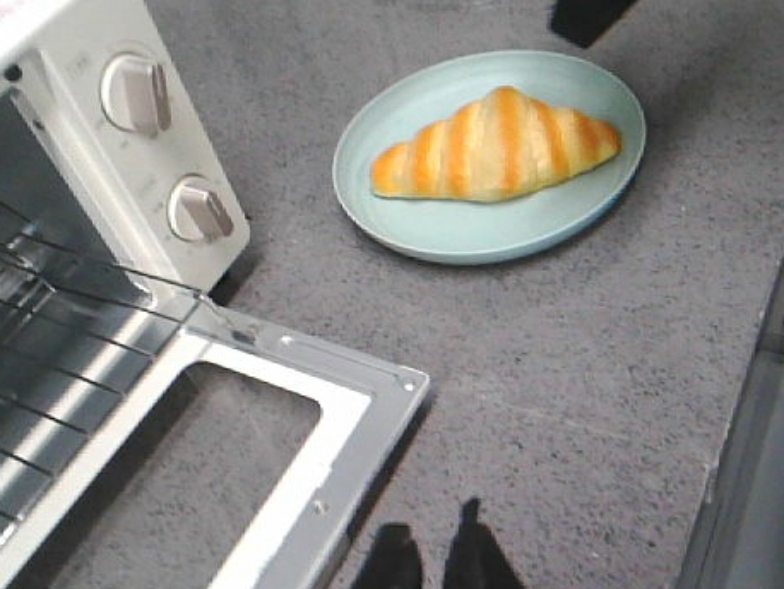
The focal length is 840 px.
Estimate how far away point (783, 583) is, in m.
1.067
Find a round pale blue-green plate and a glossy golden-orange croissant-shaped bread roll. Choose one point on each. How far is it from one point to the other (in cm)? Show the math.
Round pale blue-green plate: at (399, 209), depth: about 54.2 cm
Glossy golden-orange croissant-shaped bread roll: at (498, 146), depth: about 50.6 cm
Offset across the image: about 6.9 cm
Depth offset = 54.2 - 50.6 = 3.6 cm
Total distance = sqrt(offset across the image^2 + depth offset^2) = sqrt(6.9^2 + 3.6^2) = 7.8 cm
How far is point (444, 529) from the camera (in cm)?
39.7
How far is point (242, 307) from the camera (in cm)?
51.7
